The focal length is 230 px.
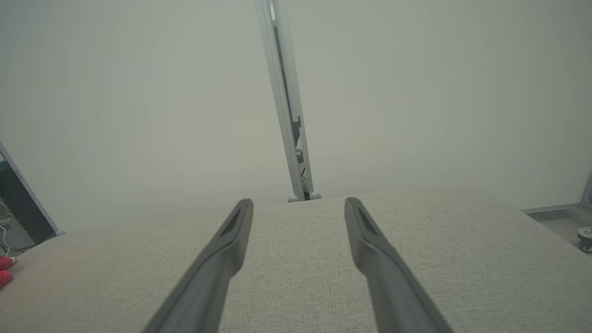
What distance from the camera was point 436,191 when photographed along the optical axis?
44.4cm

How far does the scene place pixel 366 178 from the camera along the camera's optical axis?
0.77 m

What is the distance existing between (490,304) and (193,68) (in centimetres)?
79.2

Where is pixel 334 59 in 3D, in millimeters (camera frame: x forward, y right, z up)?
(631, 107, 346)

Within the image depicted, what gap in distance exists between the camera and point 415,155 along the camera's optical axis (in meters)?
0.72

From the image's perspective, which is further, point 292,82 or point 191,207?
point 191,207

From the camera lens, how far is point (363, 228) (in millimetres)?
88

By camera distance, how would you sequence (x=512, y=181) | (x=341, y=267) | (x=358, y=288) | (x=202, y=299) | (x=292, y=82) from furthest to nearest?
(x=512, y=181)
(x=292, y=82)
(x=341, y=267)
(x=358, y=288)
(x=202, y=299)

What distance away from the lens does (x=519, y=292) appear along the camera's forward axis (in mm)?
224

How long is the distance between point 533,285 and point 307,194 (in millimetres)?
635

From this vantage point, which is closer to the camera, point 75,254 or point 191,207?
point 75,254

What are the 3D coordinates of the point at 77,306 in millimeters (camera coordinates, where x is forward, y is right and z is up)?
(300, -303, -171)

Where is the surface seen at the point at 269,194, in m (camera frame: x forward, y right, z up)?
(0.801, -0.093, -0.036)

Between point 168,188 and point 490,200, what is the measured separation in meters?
0.89

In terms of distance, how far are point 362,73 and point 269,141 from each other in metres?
0.34

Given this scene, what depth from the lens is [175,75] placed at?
65.6 cm

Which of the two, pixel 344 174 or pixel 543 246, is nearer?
pixel 543 246

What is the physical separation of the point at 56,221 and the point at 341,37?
1.23 m

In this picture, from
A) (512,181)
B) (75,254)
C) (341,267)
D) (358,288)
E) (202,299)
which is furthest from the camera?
(512,181)

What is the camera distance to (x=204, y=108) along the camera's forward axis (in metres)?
0.69

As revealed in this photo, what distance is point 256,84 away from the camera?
66.3 centimetres

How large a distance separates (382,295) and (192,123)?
2.504 feet

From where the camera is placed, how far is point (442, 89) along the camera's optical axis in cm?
64.1
